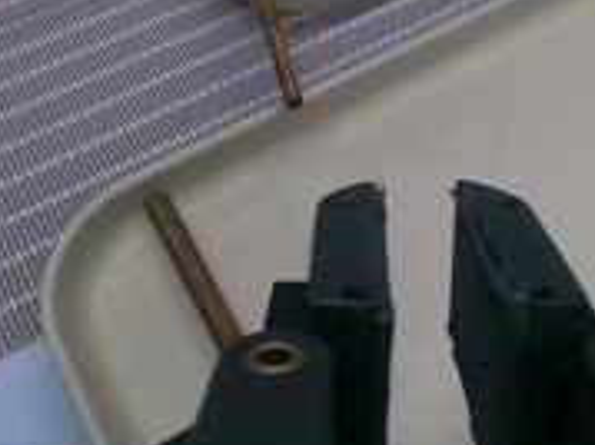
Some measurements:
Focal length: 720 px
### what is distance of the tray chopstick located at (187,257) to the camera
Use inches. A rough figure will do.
approx. 7 inches

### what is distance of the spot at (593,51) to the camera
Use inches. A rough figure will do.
approx. 9 inches

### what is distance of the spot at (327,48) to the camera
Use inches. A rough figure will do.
approx. 9 inches

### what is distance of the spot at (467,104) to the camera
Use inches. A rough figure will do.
approx. 8 inches

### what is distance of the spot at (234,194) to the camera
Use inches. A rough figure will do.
approx. 8 inches

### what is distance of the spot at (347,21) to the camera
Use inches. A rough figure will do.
approx. 9 inches

